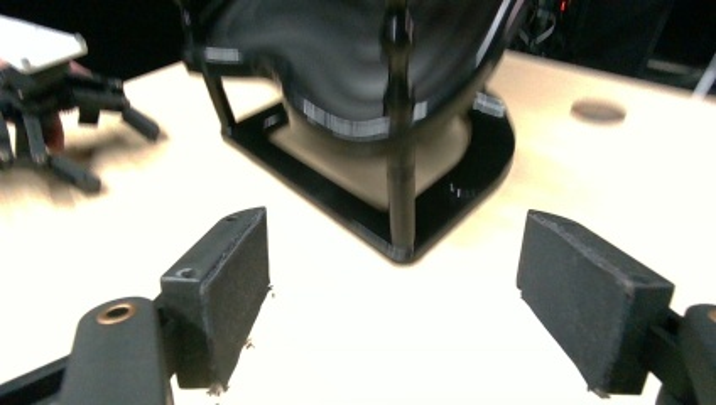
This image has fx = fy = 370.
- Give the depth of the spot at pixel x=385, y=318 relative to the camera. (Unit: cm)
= 22.7
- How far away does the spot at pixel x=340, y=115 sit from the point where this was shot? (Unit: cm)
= 19.8
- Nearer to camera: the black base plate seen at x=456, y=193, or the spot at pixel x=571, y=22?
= black base plate seen at x=456, y=193
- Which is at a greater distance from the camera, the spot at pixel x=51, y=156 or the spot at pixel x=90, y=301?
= spot at pixel x=51, y=156
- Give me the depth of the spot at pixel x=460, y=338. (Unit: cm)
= 21.3
